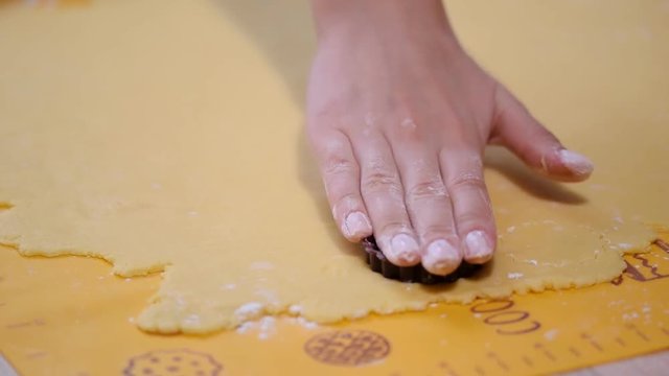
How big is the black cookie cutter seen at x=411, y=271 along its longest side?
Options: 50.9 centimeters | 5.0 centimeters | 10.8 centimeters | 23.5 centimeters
5.0 centimeters
